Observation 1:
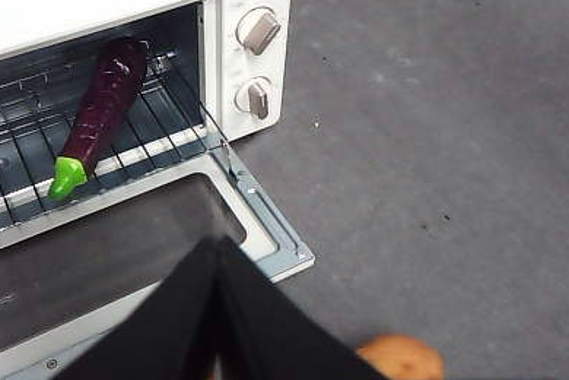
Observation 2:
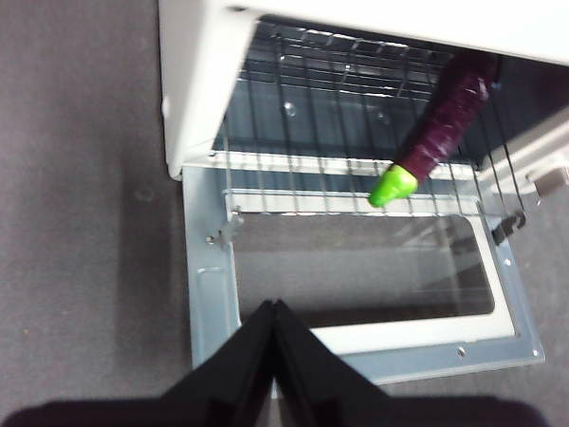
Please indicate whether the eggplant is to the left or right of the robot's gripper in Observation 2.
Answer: right
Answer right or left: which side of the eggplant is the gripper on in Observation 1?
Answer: right
